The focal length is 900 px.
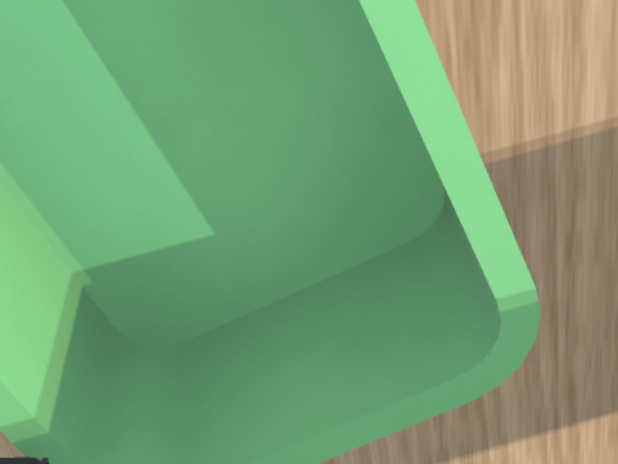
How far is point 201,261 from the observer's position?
0.599 ft

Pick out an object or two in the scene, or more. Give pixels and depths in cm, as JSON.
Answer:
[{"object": "tray", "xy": [113, 161], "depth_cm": 16.9}]

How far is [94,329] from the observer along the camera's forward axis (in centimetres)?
18.0

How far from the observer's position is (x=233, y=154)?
0.560 feet

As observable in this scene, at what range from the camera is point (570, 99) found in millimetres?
174

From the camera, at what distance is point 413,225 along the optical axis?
0.599 ft

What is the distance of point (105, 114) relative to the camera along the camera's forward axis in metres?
0.16

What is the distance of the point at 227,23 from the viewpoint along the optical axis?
0.517ft
